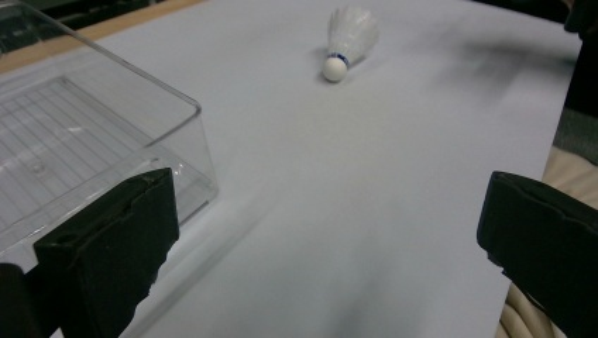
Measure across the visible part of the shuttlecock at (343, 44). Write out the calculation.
Actual span: about 5.3 cm
Edge pixels: (328, 42), (372, 49)
Span in the image = sqrt((372 - 328)^2 + (49 - 42)^2) = 45 px
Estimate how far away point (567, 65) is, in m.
0.379
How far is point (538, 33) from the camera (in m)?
0.442
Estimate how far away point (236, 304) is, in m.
0.179
